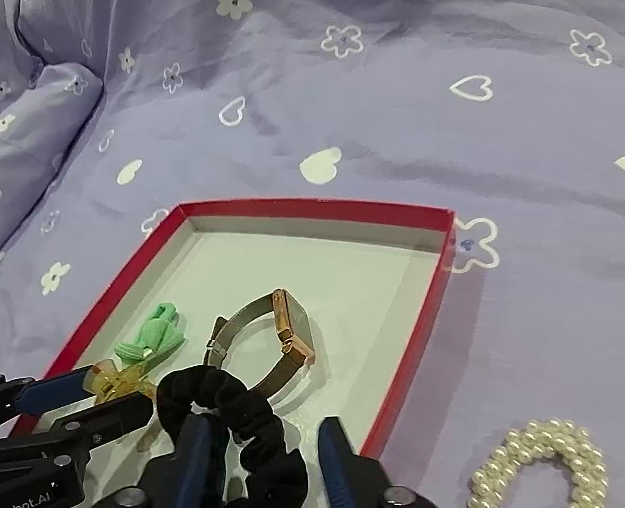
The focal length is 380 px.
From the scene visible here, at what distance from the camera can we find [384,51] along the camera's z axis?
1.061 feet

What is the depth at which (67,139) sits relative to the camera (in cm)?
53.2

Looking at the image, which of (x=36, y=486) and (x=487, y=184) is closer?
(x=36, y=486)

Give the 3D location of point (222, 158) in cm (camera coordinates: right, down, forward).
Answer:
(-8.2, -9.3, 34.5)

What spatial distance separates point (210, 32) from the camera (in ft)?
1.279

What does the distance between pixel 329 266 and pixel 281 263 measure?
33 millimetres

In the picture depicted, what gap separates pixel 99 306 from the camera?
0.768ft

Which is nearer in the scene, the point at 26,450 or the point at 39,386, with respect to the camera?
the point at 26,450

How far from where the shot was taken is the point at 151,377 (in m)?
0.200

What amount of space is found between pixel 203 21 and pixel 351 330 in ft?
1.346

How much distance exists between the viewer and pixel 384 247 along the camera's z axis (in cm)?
21.6

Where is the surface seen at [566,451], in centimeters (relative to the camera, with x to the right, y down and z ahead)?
(9.8, 6.5, 10.2)

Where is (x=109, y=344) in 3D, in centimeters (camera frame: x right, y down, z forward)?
(-14.4, 6.0, 23.4)

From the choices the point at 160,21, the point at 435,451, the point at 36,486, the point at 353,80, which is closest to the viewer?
the point at 36,486

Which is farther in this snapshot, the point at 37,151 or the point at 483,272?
the point at 37,151

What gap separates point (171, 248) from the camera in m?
0.283

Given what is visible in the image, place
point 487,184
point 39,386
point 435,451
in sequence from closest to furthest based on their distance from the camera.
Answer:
point 435,451
point 39,386
point 487,184

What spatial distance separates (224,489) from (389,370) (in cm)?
9.0

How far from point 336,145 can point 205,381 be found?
0.719 ft

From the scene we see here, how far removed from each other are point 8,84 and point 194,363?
2.715ft

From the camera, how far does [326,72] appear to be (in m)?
0.340

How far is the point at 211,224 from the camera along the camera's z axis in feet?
0.935

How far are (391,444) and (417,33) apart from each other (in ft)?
1.145
